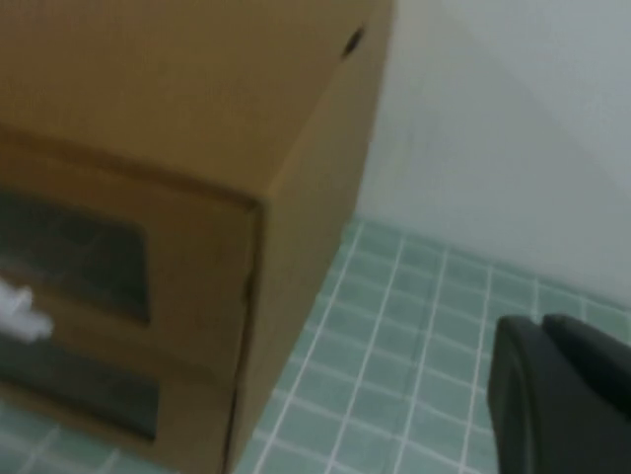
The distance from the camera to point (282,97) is 330 millimeters.
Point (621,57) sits 507 millimeters from the camera.
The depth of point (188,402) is 364 millimeters.
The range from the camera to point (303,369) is 511 millimeters.
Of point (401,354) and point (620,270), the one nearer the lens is point (401,354).
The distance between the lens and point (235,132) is 299 millimeters.
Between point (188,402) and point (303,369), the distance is 162 millimeters.
